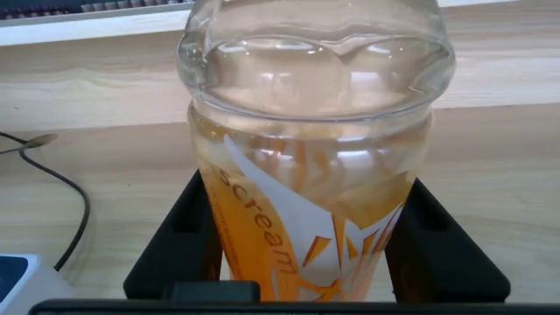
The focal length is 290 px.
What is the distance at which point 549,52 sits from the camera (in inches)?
13.67

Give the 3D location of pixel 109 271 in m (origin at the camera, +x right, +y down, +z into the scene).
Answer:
(-0.141, 0.095, 0.236)

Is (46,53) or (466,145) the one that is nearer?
(466,145)

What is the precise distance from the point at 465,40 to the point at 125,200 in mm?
444

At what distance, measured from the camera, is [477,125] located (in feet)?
1.205

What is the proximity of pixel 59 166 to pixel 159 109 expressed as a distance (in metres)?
0.155

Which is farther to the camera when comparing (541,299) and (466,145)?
(466,145)

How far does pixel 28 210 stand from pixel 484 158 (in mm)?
513

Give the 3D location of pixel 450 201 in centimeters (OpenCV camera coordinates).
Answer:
(16.6, 4.2, 27.0)

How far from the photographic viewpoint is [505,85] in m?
0.378

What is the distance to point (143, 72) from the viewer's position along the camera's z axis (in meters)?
0.411

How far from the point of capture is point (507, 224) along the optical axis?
244 mm

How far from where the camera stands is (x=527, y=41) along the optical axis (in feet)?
1.115

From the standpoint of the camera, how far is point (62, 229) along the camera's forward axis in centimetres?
28.2

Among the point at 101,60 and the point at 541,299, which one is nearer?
the point at 541,299

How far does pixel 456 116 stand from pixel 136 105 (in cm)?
47.4

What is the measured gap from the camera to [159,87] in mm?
423

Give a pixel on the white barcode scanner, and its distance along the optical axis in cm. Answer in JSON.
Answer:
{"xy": [21, 271], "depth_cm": 16.3}
